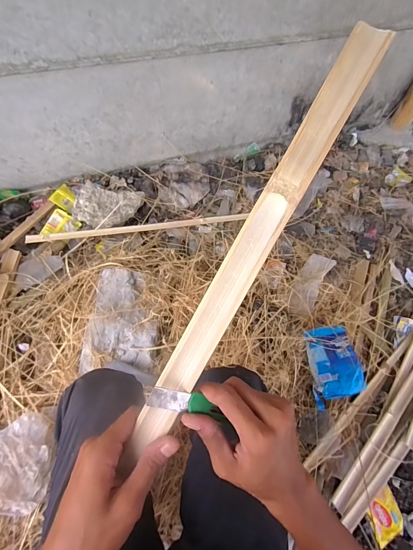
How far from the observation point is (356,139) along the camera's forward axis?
1.464 metres

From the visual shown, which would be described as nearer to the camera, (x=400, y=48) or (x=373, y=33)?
(x=373, y=33)

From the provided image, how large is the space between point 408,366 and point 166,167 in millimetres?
1066

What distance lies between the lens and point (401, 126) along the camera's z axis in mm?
1477

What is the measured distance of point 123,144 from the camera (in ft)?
3.689

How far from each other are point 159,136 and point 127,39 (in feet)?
1.102

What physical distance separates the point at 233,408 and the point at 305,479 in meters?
0.124

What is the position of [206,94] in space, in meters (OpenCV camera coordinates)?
(-0.002, -0.642, 1.080)

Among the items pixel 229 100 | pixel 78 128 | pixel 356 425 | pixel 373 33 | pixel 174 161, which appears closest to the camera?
pixel 373 33

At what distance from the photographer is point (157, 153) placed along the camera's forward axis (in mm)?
1213

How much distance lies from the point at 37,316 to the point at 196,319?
0.789 meters

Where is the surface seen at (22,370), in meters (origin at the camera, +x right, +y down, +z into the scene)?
(-0.484, 0.250, 0.806)

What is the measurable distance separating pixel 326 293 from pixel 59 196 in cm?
99.5

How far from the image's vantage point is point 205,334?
0.289 m

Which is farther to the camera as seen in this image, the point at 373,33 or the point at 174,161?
the point at 174,161

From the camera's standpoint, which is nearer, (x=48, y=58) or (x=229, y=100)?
(x=48, y=58)

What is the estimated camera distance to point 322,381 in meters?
0.823

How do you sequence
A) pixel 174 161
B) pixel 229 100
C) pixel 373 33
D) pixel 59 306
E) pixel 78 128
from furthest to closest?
pixel 174 161
pixel 229 100
pixel 78 128
pixel 59 306
pixel 373 33

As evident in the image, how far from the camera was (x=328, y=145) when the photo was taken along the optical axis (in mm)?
266

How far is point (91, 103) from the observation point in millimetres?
966

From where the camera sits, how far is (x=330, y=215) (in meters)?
1.261

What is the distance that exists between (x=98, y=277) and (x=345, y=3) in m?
1.171

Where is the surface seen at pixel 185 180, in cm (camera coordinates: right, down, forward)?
(-8.4, -37.6, 121.2)
